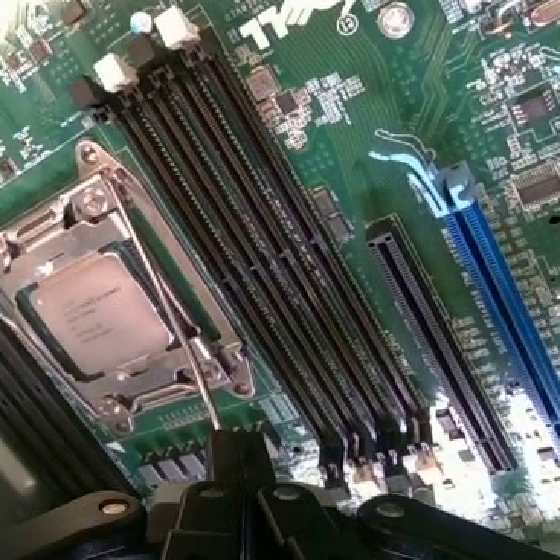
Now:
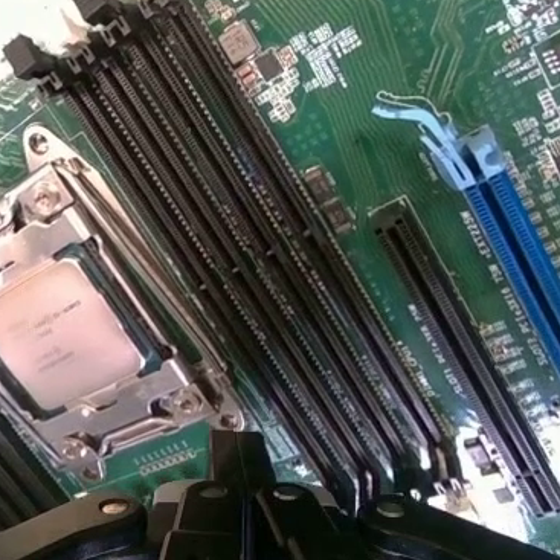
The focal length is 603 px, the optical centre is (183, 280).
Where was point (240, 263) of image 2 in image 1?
[256, 261]
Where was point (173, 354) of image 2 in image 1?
[197, 333]
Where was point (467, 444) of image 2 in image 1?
[438, 414]
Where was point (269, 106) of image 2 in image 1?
[285, 135]
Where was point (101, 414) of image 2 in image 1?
[134, 379]
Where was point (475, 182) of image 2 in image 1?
[450, 211]
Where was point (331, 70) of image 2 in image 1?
[339, 110]
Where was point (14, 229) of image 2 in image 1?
[65, 226]
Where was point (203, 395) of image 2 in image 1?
[221, 367]
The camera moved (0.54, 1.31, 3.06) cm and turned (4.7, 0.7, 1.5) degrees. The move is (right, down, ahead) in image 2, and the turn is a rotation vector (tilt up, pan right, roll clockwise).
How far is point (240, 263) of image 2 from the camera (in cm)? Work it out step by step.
In image 1: (256, 261)
Lens distortion: small
Without the rotation = (256, 261) rotated by (-4.7, -0.7, -1.5) degrees = (249, 309)
Disparity in y = 309 − 263 = 46 px
Pixels from centre = 309 − 280 = 29 px
Depth = (focal length × move down − pixels from centre × move ahead) / disparity = (603 × 1.31 − 29 × 3.06) / 46 = (789.93 − 88.74) / 46 = 701.19 / 46 = 15.2 cm
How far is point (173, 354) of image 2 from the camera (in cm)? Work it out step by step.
In image 1: (197, 333)
Lens distortion: small
Without the rotation = (197, 333) rotated by (-4.7, -0.7, -1.5) degrees = (192, 383)
Disparity in y = 383 − 354 = 29 px
Pixels from centre = 383 − 280 = 103 px
Depth = (focal length × move down − pixels from centre × move ahead) / disparity = (603 × 1.31 − 103 × 3.06) / 29 = (789.93 − 315.18) / 29 = 474.75 / 29 = 16.4 cm
